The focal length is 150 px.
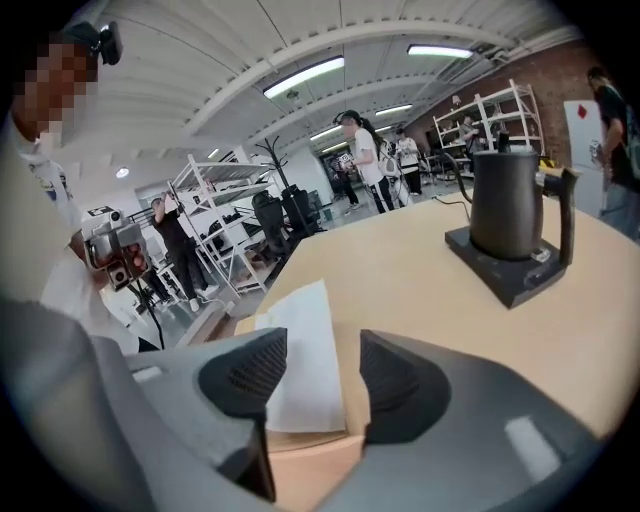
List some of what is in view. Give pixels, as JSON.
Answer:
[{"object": "box", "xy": [310, 459]}, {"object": "tissue", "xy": [299, 350]}]

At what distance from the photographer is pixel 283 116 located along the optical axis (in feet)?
8.877

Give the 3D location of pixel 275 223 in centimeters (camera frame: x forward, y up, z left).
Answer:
(170.5, 37.1, 54.2)

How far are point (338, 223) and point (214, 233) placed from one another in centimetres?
265.0

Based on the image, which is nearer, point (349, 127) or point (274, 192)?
point (349, 127)

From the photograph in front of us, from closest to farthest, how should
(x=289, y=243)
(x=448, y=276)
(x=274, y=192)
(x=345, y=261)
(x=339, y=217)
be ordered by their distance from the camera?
(x=448, y=276), (x=345, y=261), (x=289, y=243), (x=339, y=217), (x=274, y=192)

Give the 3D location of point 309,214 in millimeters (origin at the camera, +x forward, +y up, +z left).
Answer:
(2260, 623, 188)

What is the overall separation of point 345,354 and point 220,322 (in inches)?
71.47

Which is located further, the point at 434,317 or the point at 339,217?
the point at 339,217

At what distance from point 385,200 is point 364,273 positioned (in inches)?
59.08

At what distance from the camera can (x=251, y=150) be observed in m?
3.337

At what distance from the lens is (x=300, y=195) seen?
218.3 cm

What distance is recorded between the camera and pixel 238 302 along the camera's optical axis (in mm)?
2025

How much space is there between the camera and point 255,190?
8.762ft

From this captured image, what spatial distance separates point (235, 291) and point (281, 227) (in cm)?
121.7

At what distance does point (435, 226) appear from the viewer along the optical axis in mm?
352

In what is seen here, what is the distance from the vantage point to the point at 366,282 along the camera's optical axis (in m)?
0.285

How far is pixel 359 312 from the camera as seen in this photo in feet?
0.753
